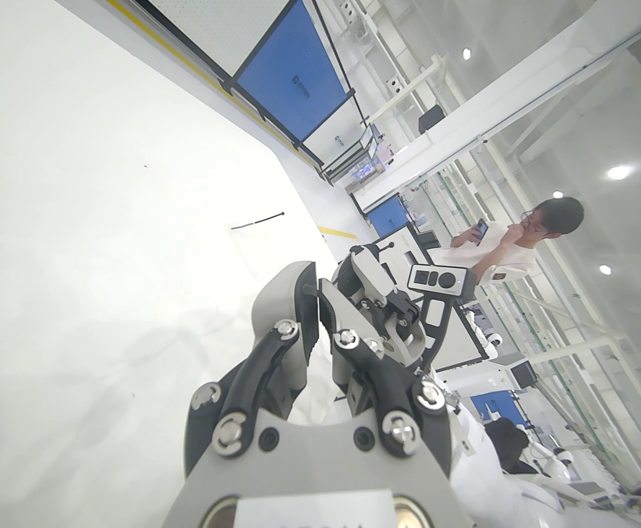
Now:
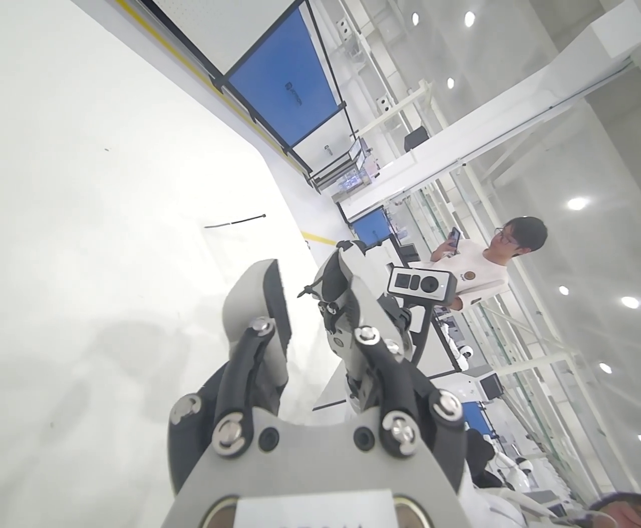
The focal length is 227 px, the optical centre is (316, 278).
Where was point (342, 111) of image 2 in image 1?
[351, 98]
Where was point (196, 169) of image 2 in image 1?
[217, 175]
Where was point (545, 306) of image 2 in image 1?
[583, 288]
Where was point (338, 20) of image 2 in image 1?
[341, 3]
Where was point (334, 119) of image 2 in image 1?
[343, 108]
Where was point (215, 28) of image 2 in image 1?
[220, 30]
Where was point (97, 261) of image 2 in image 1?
[143, 267]
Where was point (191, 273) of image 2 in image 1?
[222, 273]
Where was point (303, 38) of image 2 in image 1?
[307, 29]
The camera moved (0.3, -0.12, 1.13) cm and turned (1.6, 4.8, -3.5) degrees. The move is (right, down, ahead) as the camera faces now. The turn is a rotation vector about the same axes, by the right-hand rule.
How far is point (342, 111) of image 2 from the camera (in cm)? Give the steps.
Match in image 1: (351, 98)
Lens distortion: small
With the camera's turn undone = (351, 98) rotated by (-1.6, -4.8, 3.5) degrees = (342, 112)
Shift in y = 112 - 111 = 1 px, too small to triangulate
Depth by eye ≈ 290.0 cm
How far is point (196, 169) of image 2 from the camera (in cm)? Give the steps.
Match in image 1: (217, 175)
Lens distortion: small
With the camera's turn undone = (217, 175) rotated by (-1.6, -4.8, 3.5) degrees = (202, 172)
Shift in x = 202 - 196 = 6 px, too small to triangulate
Depth by eye ≈ 33.9 cm
